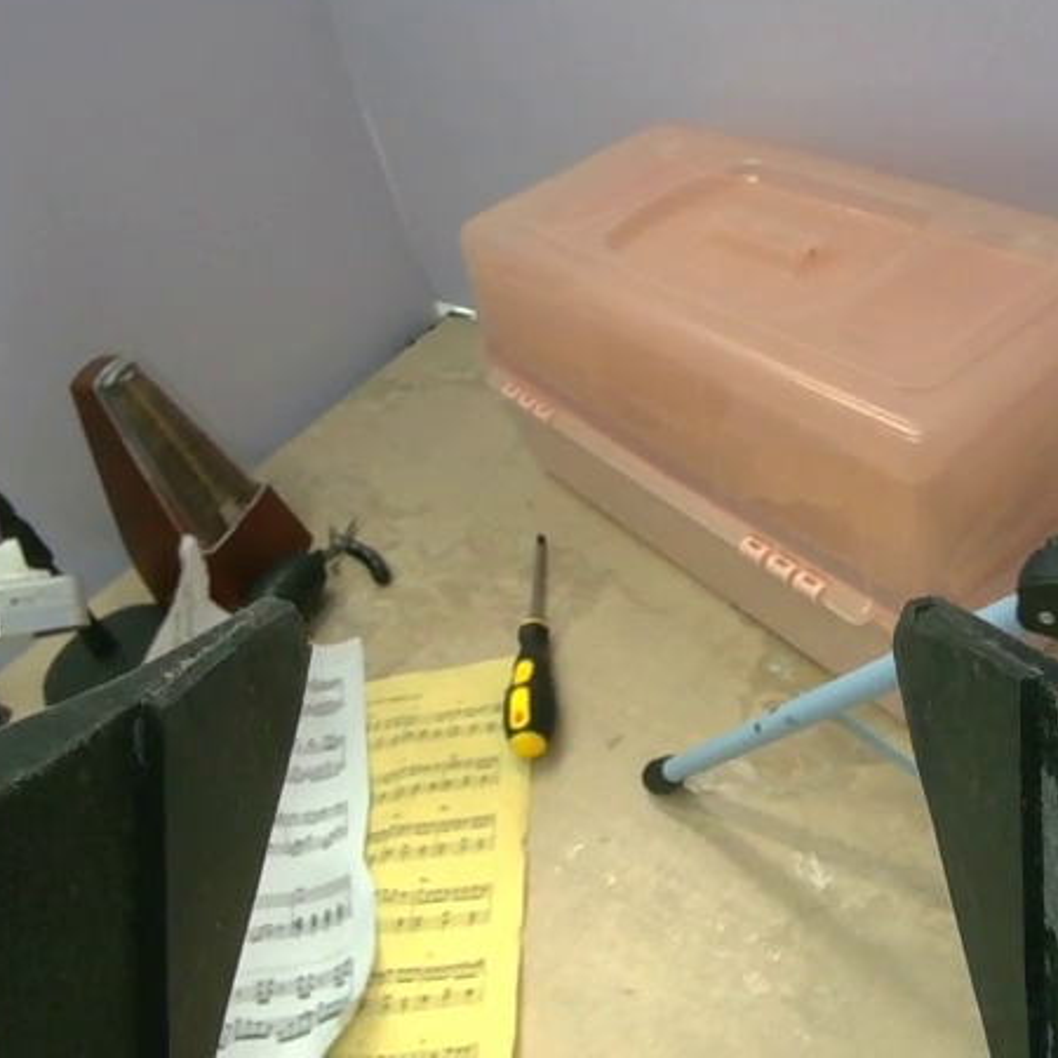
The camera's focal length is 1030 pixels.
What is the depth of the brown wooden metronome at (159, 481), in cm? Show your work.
True size: about 17.8 cm
Edge pixels: (73, 383), (248, 583)
Size in the image = sqrt((248 - 73)^2 + (583 - 383)^2) = 266 px
Depth = focal length * true size / size in the image = 1030 * 17.8 / 266 = 68.9 cm
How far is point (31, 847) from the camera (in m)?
0.079
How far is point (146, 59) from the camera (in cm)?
79.4
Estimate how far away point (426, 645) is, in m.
0.694
